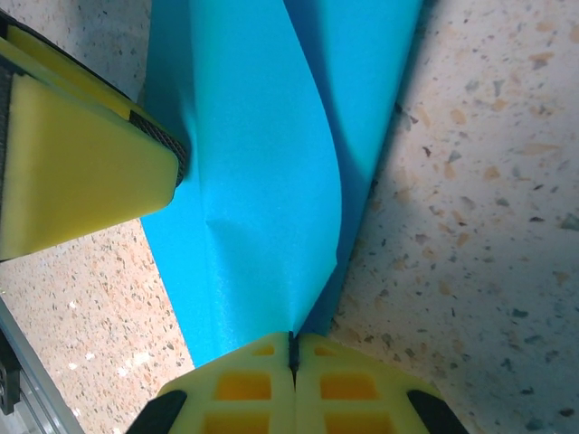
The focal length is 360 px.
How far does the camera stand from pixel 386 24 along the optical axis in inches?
2.80

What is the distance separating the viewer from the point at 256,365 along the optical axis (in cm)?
7.3

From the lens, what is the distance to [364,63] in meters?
0.074

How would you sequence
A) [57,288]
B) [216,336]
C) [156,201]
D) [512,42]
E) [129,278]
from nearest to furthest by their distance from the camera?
[512,42] → [156,201] → [216,336] → [129,278] → [57,288]

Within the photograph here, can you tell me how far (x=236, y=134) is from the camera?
0.308 feet

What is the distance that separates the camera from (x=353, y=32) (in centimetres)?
7.4

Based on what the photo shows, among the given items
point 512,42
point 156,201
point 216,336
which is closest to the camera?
point 512,42

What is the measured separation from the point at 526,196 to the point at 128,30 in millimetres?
139

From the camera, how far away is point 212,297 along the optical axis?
11.1cm

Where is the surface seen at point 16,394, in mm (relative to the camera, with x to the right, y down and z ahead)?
(-247, 157, 317)

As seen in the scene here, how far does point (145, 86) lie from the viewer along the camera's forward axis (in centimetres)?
12.8

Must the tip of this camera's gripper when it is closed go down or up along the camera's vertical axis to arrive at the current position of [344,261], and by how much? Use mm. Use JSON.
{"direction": "up", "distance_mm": 25}

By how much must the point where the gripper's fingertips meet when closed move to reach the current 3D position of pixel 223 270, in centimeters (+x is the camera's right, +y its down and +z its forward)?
(-2.1, -2.0, 1.1)

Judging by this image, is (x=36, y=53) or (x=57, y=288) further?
(x=57, y=288)

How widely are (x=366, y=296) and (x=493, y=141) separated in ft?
0.148

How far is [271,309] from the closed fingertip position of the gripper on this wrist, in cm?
1.3

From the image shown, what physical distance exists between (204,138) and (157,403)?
69 millimetres

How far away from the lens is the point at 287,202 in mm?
89

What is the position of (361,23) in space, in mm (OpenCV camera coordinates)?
(15, -41, 73)

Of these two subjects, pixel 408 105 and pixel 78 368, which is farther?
pixel 78 368

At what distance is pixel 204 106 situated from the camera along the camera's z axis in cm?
9.9

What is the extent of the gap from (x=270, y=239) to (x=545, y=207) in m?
0.060

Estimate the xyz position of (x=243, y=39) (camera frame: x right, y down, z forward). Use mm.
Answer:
(-12, -45, 88)

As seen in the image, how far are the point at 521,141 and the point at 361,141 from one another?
0.100 feet

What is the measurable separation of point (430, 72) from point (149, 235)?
11.0 cm

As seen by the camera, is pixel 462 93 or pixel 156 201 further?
pixel 156 201

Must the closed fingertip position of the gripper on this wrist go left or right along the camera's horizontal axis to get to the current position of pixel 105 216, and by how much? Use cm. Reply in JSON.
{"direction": "left", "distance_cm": 4.4}
